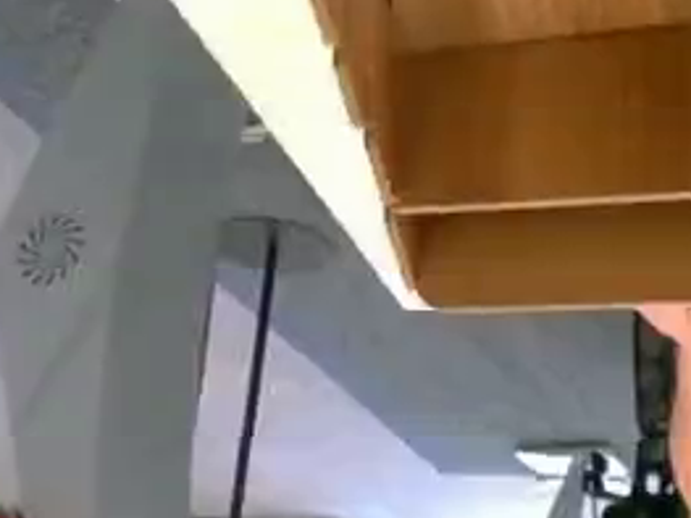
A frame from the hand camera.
[INFO] nearer the camera, the point at column 495, row 166 or the point at column 80, row 198: point at column 495, row 166
[INFO] depth of the point at column 303, row 301 (feet): 9.5
[INFO] est. distance the point at column 495, row 166 to the point at column 463, row 348 (feet): 9.2
